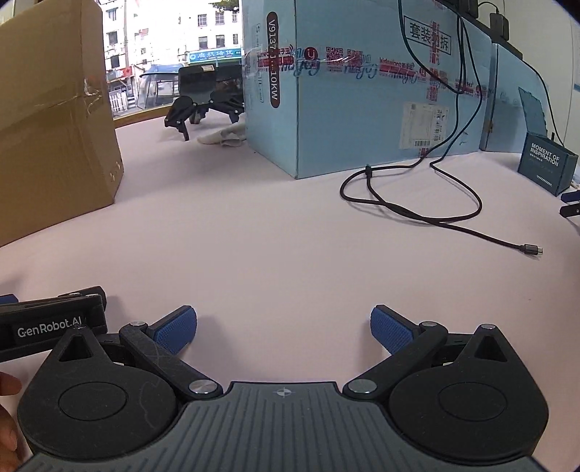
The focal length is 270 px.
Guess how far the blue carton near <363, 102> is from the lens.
29.3 centimetres.
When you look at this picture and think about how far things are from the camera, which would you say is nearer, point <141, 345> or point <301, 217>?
Point <141, 345>.
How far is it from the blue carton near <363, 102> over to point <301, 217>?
17.3 centimetres.
